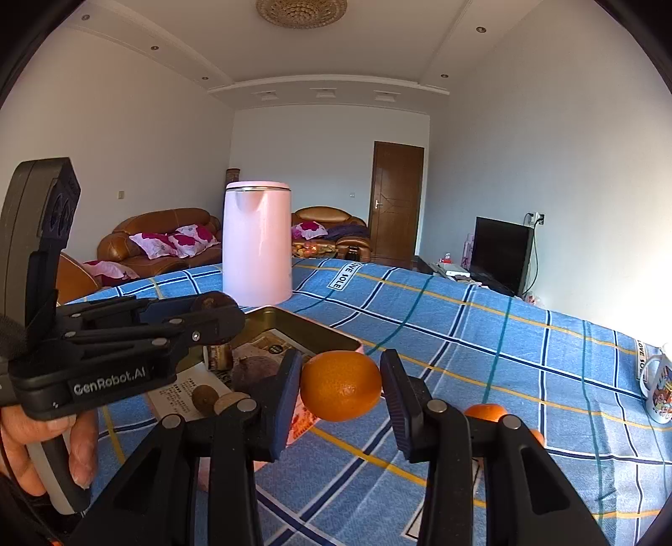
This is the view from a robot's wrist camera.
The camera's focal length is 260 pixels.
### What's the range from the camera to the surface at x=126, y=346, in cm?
7.6

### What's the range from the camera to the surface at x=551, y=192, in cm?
112.0

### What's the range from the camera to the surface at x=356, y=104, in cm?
360.0

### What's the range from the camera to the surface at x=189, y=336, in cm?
11.6

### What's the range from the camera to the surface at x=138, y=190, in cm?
215.3

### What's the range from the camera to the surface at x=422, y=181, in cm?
408.7

